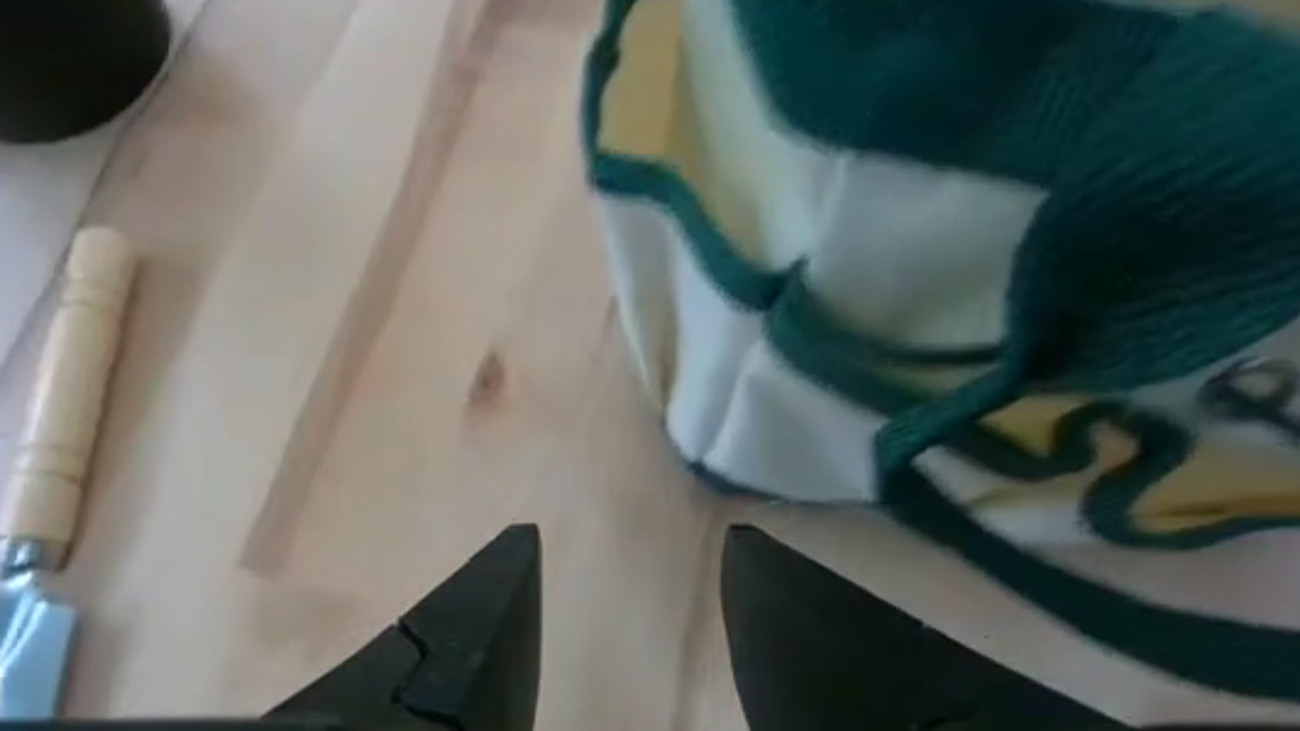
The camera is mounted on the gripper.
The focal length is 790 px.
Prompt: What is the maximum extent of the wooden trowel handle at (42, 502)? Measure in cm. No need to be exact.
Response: 9cm

